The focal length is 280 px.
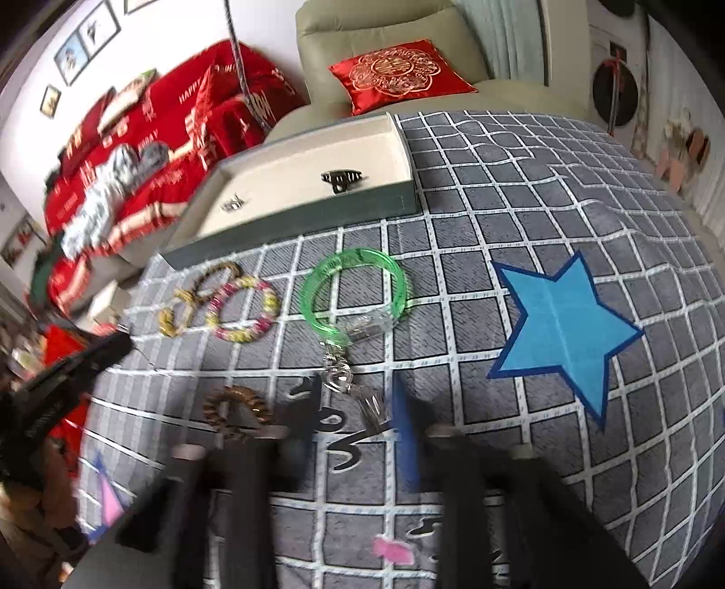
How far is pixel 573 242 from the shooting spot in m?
0.18

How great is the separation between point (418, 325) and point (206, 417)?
155 mm

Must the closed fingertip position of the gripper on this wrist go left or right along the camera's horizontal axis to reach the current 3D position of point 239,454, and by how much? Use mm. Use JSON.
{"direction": "left", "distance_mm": 35}

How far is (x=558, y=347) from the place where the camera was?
0.466 ft

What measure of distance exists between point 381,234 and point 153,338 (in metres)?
0.26

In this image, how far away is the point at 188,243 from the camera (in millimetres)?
258

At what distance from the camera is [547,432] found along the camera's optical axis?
119 millimetres

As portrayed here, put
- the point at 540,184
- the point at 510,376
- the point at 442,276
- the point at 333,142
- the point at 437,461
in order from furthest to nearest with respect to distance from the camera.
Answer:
the point at 333,142
the point at 540,184
the point at 442,276
the point at 510,376
the point at 437,461

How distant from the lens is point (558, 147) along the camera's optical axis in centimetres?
25.4

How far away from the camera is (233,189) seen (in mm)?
370

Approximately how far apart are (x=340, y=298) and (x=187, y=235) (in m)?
0.26

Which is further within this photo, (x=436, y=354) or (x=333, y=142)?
(x=333, y=142)

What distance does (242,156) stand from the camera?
1.228ft

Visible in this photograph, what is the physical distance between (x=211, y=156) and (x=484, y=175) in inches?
34.71

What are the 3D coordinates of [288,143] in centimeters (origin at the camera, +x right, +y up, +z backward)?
(-10.0, 25.2, -36.1)

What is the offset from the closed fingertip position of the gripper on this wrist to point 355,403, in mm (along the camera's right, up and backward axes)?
(-1, -20, -31)

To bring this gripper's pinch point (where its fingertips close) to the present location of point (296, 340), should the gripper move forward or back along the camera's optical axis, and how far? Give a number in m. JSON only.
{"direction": "forward", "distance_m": 0.066}

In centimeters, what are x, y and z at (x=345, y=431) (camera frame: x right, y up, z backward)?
(-0.5, -7.1, -15.2)

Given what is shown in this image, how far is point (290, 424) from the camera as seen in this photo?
3.45 inches

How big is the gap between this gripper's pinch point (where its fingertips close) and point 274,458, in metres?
0.06

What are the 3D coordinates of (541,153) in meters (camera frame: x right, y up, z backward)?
(0.234, 0.196, -0.251)

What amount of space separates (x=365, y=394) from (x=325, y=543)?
9.6cm

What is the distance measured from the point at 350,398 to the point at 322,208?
0.520ft

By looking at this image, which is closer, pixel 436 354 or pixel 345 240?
pixel 436 354

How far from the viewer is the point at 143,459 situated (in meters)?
0.17

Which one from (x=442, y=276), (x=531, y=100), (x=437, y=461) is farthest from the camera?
(x=531, y=100)

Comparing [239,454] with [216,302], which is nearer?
[239,454]
